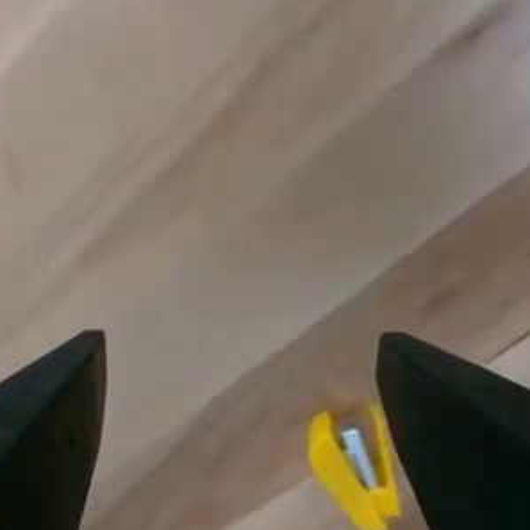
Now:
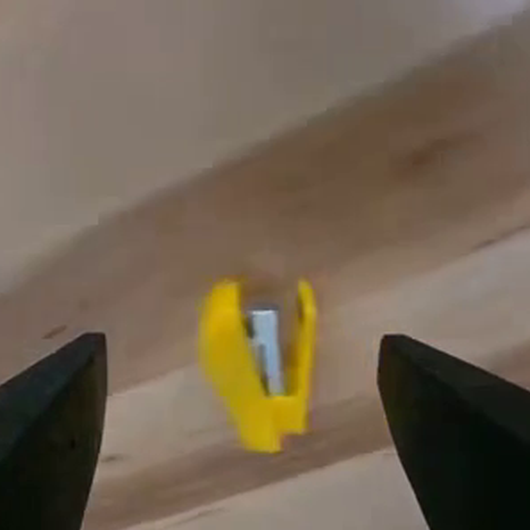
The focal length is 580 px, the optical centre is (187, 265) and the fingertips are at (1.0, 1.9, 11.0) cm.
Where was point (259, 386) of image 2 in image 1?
[359, 484]
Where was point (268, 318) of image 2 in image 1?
[354, 435]
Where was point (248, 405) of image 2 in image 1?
[355, 500]
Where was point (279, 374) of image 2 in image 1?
[371, 472]
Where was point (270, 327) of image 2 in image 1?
[356, 441]
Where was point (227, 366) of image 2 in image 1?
[333, 473]
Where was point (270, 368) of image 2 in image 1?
[363, 469]
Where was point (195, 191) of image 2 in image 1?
[287, 356]
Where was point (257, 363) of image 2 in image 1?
[354, 467]
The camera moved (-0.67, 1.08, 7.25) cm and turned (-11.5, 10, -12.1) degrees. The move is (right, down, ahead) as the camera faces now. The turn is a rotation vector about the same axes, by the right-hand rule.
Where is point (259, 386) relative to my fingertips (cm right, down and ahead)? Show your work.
In image 1: (359, 484)
Lens distortion: small
Corrected for the turn = (359, 484) rotated by (11.5, -10, 12.1) degrees = (214, 373)
Parallax in x = 214 - 259 = -45 px
Pixels from centre = 214 - 187 = 27 px
Depth = (focal length · move right - pixels from centre · move ahead) / parallax = (580 · (-0.67) - 27 · 7.25) / (-45) = (-388.6 - 195.75) / (-45) = -584.35 / (-45) = 13.0 cm
Right of the camera = (x - centre x) · depth / focal length = (259 - 187) · 13.0 / 580 = 1.6 cm
Down from the camera = (y - centre y) · depth / focal length = (386 - 265) · 13.0 / 580 = 2.7 cm
Offset = (right, down, depth) - fingertips = (1.6, 2.7, 13.0) - (1.0, 1.9, 11.0) = (0.6, 0.8, 2.0) cm
Between the fingers? no
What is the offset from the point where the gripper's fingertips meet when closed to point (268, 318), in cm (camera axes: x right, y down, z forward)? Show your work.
In image 1: (354, 435)
Lens distortion: small
Corrected for the turn = (354, 435) rotated by (11.5, -10, 12.1) degrees = (220, 330)
Parallax in x = 220 - 268 = -48 px
Pixels from centre = 220 - 187 = 33 px
Depth = (focal length · move right - pixels from centre · move ahead) / parallax = (580 · (-0.67) - 33 · 7.25) / (-48) = (-388.6 - 239.25) / (-48) = -627.85 / (-48) = 13.1 cm
Right of the camera = (x - centre x) · depth / focal length = (268 - 187) · 13.1 / 580 = 1.8 cm
Down from the camera = (y - centre y) · depth / focal length = (318 - 265) · 13.1 / 580 = 1.2 cm
Offset = (right, down, depth) - fingertips = (1.8, 1.2, 13.1) - (1.0, 1.9, 11.0) = (0.8, -0.7, 2.1) cm
Between the fingers? no
